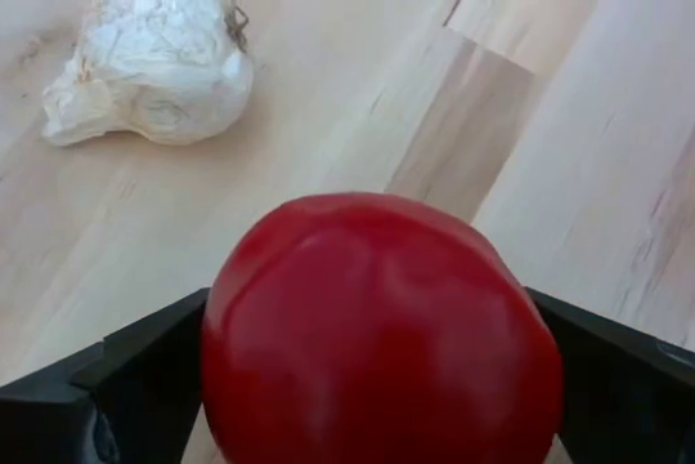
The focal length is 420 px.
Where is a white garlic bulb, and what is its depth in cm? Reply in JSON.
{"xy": [155, 81], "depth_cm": 10.0}
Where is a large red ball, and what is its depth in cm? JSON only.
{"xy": [380, 355], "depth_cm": 6.8}
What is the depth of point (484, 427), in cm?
6.8
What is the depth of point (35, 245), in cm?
12.6
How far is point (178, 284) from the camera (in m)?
0.121
